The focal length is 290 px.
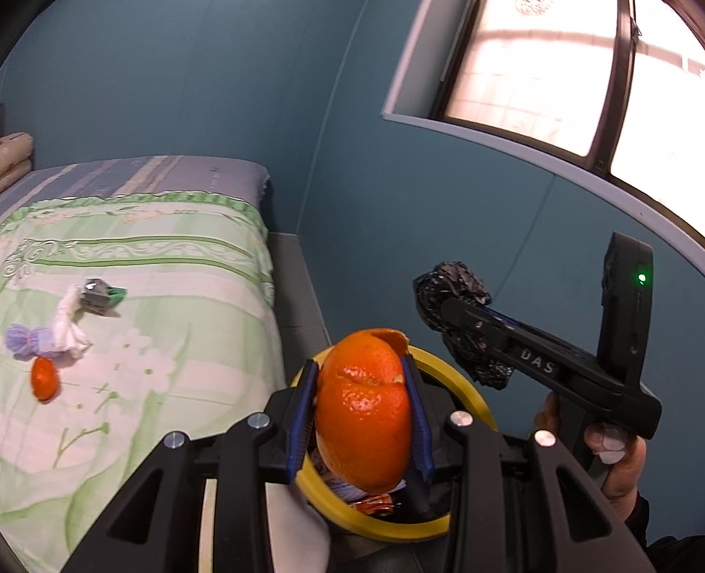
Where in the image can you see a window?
(567, 73)

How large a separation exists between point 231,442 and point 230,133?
1.720 m

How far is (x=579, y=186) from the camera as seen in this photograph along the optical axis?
11.03 inches

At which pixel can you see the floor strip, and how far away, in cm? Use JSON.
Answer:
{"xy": [298, 304], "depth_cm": 128.7}

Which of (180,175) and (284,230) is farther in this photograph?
(284,230)

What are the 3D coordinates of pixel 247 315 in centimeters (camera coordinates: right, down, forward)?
(-16.5, 4.4, 42.5)

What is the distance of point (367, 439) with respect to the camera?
81 mm

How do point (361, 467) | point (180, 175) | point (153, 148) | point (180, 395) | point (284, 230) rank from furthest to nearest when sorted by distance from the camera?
point (284, 230) → point (153, 148) → point (180, 175) → point (180, 395) → point (361, 467)

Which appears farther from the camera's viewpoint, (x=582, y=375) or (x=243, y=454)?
(x=582, y=375)

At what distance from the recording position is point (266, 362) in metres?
0.382

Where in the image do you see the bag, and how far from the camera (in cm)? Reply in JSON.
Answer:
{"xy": [455, 281], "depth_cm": 21.3}

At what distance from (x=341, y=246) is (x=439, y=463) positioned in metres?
1.055

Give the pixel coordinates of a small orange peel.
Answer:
(44, 384)

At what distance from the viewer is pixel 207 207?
65.9 cm

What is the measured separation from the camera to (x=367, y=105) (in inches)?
37.33

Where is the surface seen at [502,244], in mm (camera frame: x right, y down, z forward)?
(244, -70, 418)

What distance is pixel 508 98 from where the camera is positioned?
55.8 centimetres

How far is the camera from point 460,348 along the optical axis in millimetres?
215

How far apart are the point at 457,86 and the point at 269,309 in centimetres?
89.7

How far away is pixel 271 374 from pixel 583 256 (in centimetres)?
45.8

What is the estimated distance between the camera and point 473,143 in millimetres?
473

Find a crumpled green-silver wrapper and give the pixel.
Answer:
(101, 295)

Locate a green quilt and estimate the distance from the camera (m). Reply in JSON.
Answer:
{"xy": [173, 281], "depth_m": 0.404}
